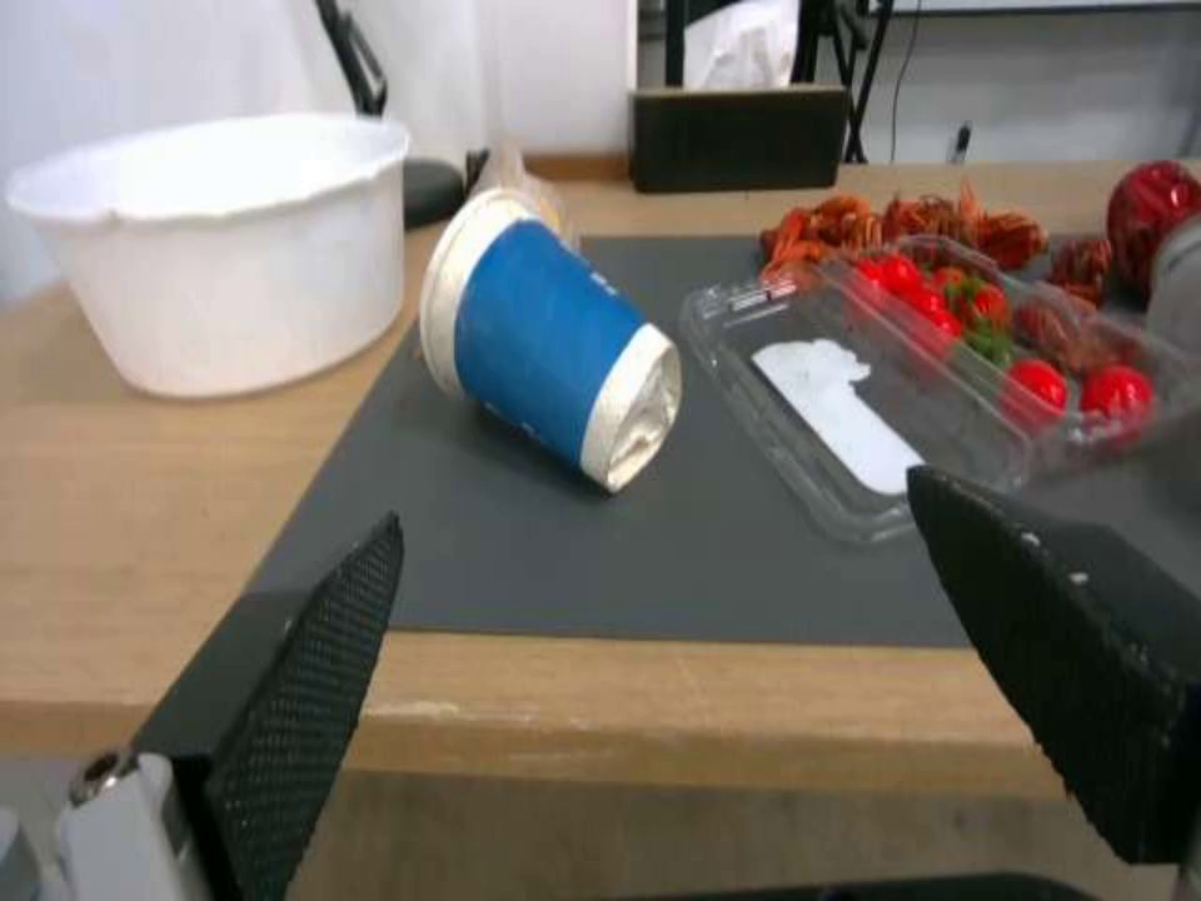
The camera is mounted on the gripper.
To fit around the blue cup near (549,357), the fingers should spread 3.5 inches.
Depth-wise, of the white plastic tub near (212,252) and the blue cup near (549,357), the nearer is the blue cup.
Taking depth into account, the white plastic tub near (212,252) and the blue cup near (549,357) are 7.6 inches apart.
